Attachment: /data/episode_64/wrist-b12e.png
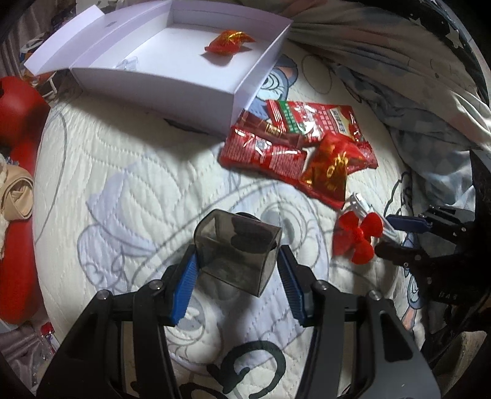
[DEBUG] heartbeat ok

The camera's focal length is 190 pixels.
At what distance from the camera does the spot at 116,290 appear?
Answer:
108mm
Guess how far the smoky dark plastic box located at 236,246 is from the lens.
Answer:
98mm
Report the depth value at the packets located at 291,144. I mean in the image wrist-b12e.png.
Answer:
168mm
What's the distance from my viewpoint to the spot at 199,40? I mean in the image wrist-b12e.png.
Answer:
211mm
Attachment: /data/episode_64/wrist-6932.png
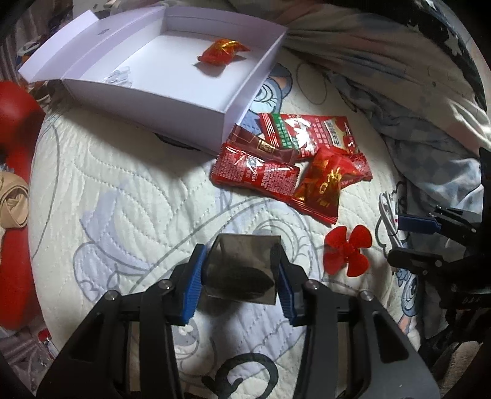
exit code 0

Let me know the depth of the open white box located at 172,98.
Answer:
115mm
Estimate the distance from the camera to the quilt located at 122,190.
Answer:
141mm
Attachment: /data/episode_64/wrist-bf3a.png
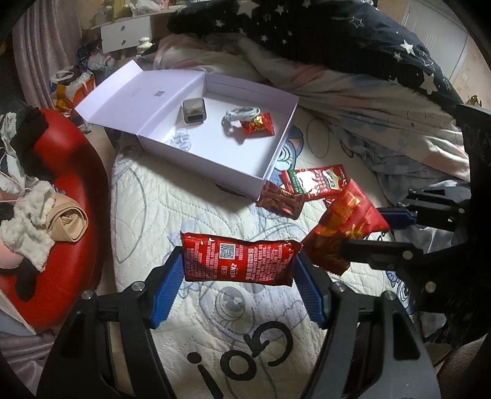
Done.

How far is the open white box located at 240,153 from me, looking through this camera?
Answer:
324mm
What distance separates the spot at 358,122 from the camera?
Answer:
310mm
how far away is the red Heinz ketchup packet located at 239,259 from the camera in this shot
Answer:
103mm
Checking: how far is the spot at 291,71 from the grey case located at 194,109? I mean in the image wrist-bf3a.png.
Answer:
233mm
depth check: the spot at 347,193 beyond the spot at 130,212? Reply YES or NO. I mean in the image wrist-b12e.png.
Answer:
YES
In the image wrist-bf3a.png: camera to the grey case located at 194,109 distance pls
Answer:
332mm
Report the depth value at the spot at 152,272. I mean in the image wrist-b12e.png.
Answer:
121mm
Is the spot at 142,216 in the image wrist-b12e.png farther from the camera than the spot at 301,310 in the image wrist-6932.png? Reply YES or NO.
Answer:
YES
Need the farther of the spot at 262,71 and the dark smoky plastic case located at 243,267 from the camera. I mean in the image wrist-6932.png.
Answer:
the spot at 262,71
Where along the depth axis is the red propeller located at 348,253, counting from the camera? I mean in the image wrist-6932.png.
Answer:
145mm
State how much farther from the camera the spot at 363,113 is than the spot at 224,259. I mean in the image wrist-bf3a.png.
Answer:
190mm
